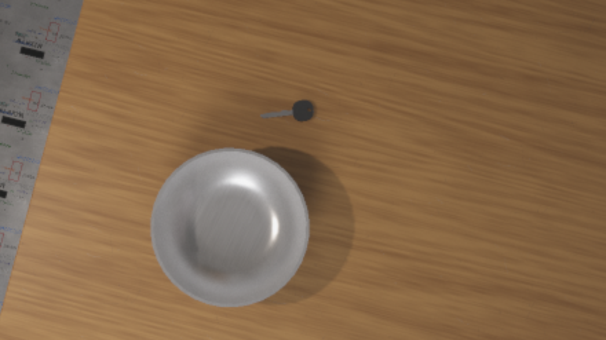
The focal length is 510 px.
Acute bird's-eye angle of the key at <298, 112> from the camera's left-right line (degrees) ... 7
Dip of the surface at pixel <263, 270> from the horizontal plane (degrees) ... 42
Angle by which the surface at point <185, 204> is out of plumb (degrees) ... 51
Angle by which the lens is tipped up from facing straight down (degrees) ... 7
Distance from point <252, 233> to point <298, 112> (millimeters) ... 130
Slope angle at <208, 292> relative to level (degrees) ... 58
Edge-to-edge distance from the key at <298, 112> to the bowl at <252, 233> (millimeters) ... 52
